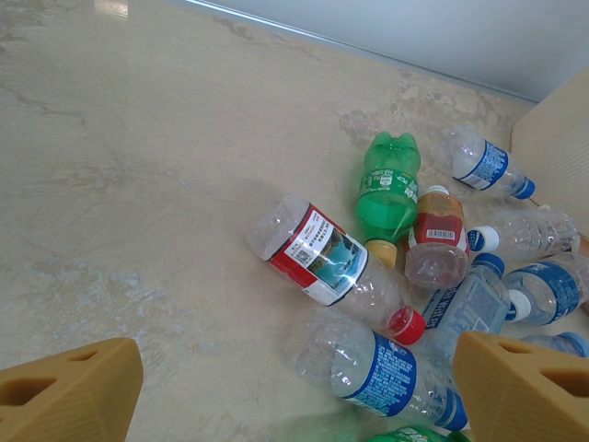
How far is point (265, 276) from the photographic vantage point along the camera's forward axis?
32.1 cm

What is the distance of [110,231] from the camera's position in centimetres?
28.6

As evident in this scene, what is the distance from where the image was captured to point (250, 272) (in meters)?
0.318

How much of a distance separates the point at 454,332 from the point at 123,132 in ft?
1.139

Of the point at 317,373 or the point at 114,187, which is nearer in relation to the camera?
the point at 317,373

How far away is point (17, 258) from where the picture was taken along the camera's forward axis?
25.3 cm

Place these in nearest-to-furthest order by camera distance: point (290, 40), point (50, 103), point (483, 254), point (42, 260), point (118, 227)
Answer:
point (42, 260) → point (118, 227) → point (50, 103) → point (483, 254) → point (290, 40)

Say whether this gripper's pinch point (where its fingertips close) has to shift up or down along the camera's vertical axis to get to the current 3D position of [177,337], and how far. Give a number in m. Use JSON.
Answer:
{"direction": "down", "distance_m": 0.056}

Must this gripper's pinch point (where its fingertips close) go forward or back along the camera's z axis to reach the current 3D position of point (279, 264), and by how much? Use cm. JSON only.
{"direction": "forward", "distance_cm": 19.2}

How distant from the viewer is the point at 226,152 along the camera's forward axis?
366 millimetres

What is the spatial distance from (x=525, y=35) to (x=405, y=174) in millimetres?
531

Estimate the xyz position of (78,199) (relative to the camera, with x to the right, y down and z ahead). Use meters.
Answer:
(-0.172, -0.016, 0.288)

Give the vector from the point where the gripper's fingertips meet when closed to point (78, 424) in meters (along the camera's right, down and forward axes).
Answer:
(-0.042, 0.006, -0.024)

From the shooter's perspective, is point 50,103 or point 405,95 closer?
point 50,103

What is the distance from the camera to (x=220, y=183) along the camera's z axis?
34.6 centimetres

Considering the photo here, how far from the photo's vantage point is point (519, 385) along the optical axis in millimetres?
67

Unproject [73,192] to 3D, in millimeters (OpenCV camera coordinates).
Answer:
(-177, -21, 289)

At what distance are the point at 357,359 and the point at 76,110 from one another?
0.320 m

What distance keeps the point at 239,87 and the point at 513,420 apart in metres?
0.406

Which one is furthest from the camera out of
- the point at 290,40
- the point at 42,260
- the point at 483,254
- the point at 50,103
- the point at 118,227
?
the point at 290,40

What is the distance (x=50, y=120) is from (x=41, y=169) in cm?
5.1

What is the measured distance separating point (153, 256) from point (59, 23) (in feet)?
0.871

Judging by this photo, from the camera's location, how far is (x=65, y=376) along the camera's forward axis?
0.232 ft

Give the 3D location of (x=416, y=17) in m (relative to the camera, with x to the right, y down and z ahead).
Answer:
(0.215, -0.344, 0.607)

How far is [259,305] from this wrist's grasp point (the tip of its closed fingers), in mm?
219

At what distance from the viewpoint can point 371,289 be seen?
0.292 meters

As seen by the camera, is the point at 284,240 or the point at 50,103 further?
the point at 50,103
